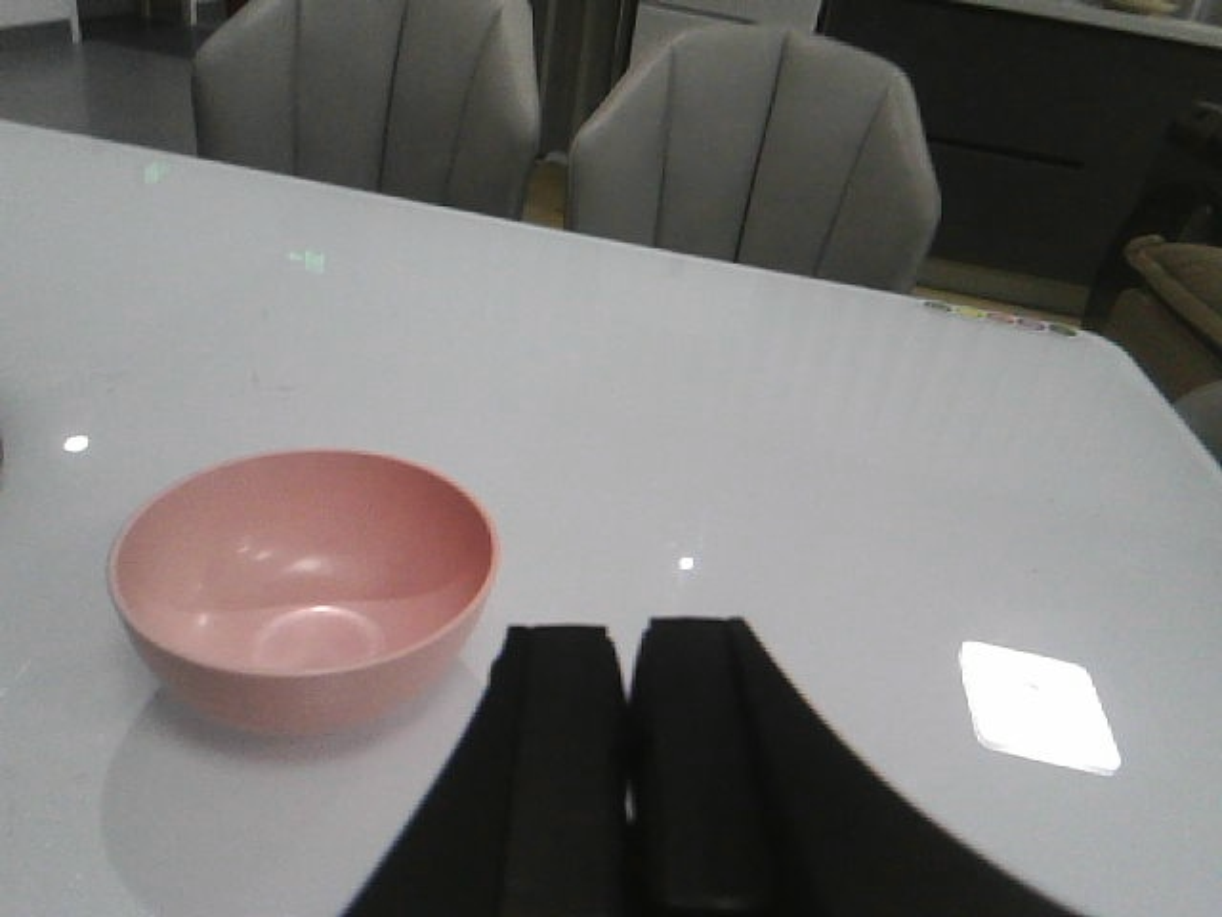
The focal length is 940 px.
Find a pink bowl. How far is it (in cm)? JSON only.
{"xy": [294, 591], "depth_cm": 39.1}
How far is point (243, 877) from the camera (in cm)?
29.5
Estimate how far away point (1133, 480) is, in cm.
61.6
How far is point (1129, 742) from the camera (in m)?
0.41
